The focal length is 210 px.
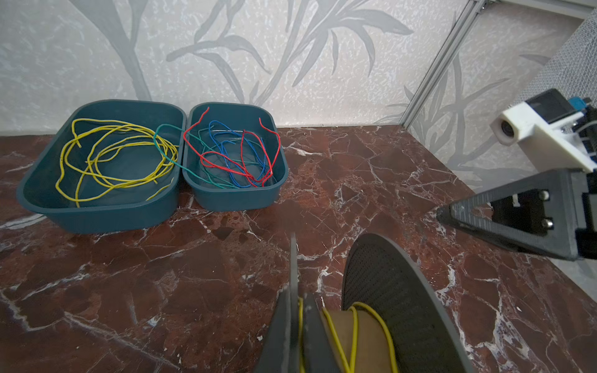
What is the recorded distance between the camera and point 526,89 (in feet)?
1.685

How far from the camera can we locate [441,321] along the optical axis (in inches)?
3.51

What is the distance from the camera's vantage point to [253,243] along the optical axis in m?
0.331

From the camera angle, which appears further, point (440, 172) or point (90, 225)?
point (440, 172)

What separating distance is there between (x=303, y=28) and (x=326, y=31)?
0.194ft

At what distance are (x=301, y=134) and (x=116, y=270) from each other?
0.449 meters

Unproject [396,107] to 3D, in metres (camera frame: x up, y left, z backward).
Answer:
(0.262, -0.357, -0.752)

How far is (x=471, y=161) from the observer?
0.633 m

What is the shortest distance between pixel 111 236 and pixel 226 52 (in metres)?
0.378

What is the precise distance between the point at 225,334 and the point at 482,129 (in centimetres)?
77.6

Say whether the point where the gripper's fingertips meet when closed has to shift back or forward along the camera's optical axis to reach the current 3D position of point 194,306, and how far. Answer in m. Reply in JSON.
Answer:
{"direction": "forward", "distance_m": 0.166}

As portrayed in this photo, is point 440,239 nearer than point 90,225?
No

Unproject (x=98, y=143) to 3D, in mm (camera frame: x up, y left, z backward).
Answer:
(65, 330, -347)

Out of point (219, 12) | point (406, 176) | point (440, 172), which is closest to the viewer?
point (219, 12)

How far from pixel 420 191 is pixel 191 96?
1.909 ft

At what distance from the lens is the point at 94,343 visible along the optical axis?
220 mm

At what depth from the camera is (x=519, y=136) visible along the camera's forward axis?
207mm

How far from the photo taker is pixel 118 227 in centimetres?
28.2

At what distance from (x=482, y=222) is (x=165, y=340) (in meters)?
0.345

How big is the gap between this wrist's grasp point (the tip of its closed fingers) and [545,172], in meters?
0.229

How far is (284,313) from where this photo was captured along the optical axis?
79 mm

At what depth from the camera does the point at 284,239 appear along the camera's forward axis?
1.142ft

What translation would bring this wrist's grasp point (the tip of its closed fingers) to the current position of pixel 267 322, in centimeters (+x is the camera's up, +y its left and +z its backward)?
(-11.1, 3.7, -17.1)

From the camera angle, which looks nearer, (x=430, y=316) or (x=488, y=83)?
(x=430, y=316)

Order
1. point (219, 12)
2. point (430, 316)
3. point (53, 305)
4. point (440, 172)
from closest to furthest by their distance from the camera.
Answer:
point (430, 316) < point (53, 305) < point (219, 12) < point (440, 172)

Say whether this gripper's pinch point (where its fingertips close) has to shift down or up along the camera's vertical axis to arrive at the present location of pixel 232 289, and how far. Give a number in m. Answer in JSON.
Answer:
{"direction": "down", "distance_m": 0.079}

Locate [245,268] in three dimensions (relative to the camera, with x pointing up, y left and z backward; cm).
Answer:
(-11.2, 7.5, -30.3)
